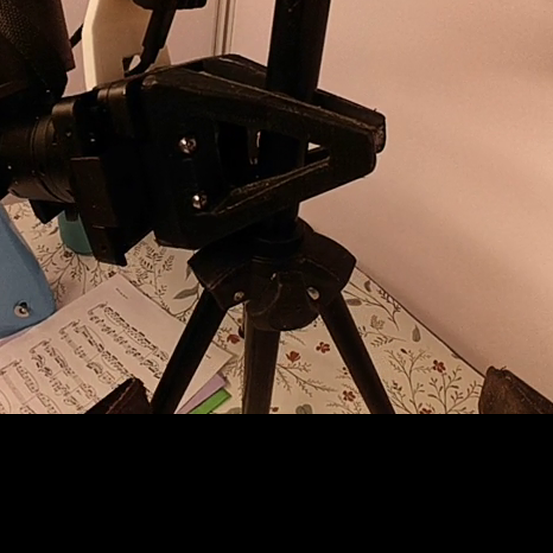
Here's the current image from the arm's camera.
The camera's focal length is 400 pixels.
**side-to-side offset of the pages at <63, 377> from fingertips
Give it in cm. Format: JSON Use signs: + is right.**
{"right_cm": -27.1}

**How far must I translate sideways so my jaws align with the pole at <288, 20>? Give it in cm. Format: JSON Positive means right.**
{"right_cm": -0.9}

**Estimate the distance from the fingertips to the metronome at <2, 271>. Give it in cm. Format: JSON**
{"value_cm": 43.6}

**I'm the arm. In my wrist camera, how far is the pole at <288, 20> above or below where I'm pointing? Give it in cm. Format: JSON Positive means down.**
{"down_cm": -8.6}

